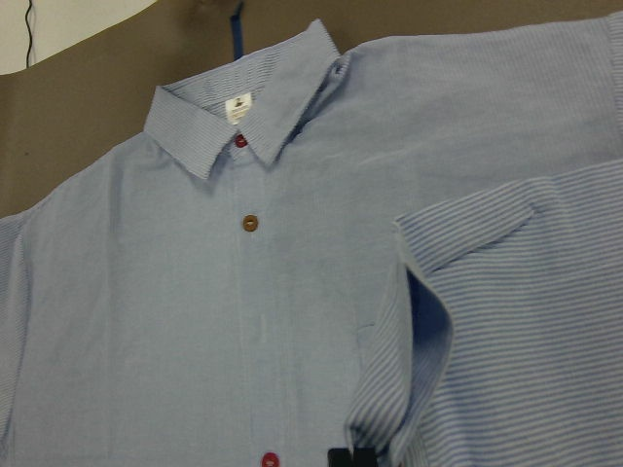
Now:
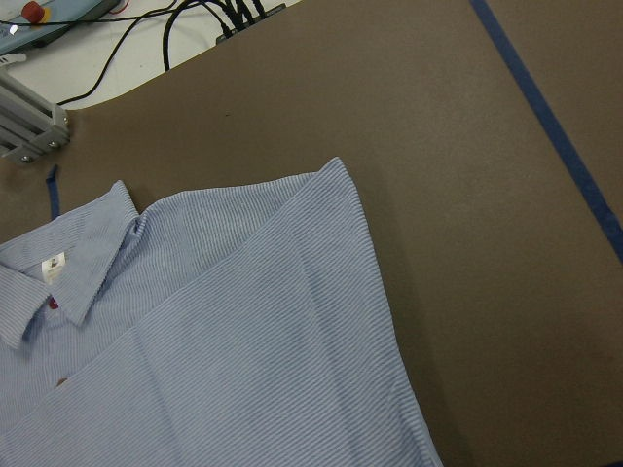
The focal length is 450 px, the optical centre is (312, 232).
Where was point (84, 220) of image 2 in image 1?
[273, 60]
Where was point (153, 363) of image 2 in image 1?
[350, 210]
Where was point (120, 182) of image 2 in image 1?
[318, 21]
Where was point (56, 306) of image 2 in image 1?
[244, 145]
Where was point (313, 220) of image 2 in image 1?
[562, 75]
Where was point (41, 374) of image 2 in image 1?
[225, 209]
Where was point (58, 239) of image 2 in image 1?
[244, 79]
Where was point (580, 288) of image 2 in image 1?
out of view
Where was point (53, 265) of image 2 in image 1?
[238, 104]
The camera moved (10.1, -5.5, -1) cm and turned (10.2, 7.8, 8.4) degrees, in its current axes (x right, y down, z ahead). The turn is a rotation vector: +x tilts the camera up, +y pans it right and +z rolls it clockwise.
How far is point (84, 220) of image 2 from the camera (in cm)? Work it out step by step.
In image 1: (273, 60)
Lens distortion: small
Corrected for the turn = (273, 60) rotated by (-10.2, -7.8, -8.4) degrees = (195, 155)
Shift in x = 195 - 84 = 111 px
Pixels from centre = 195 - 312 = -117 px
Depth = (focal length × move right - pixels from centre × move ahead) / shift = (450 × 10.1 - (-117) × (-1)) / 111 = (4545 - 117) / 111 = 4428 / 111 = 39.9 cm
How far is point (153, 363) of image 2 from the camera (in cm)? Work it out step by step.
In image 1: (350, 210)
Lens distortion: small
Corrected for the turn = (350, 210) rotated by (-10.2, -7.8, -8.4) degrees = (291, 289)
Shift in x = 291 - 153 = 138 px
Pixels from centre = 291 - 312 = -21 px
Depth = (focal length × move right - pixels from centre × move ahead) / shift = (450 × 10.1 - (-21) × (-1)) / 138 = (4545 - 21) / 138 = 4524 / 138 = 32.8 cm
